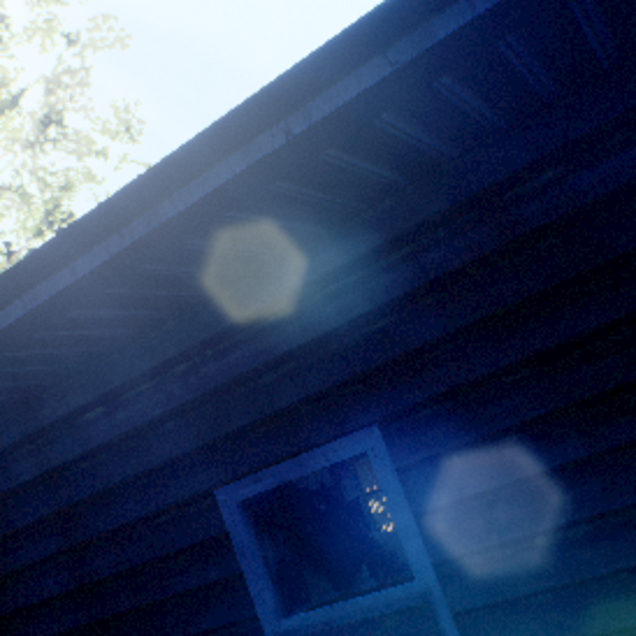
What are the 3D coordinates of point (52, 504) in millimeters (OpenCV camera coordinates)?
(-1599, 1151, 4514)

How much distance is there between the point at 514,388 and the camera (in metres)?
3.10

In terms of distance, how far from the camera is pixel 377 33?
201 cm

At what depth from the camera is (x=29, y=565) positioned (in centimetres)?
463

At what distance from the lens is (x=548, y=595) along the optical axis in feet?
9.89

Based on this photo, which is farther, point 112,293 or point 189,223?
point 112,293

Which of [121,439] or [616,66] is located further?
[121,439]

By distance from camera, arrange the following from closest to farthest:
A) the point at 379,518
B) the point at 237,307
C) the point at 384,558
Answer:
1. the point at 237,307
2. the point at 384,558
3. the point at 379,518

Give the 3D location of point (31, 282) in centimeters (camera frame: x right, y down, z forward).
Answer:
(-101, -11, 272)

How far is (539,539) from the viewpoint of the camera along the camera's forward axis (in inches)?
120

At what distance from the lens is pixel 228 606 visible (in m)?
3.86

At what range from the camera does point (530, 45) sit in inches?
97.8

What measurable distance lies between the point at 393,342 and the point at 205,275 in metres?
0.93

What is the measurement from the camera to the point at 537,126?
306 cm

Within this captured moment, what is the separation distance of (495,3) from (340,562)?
14.2 m

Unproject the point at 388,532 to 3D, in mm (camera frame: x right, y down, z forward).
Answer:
(1420, 4293, 14337)

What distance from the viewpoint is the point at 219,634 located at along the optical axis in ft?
12.8

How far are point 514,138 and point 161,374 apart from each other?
86.4 inches

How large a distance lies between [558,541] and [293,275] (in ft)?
5.66

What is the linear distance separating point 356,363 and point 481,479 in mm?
787

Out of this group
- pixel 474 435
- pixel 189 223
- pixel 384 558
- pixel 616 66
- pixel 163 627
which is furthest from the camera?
pixel 384 558

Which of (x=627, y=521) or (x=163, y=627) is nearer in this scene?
(x=627, y=521)

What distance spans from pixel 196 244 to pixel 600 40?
1704mm
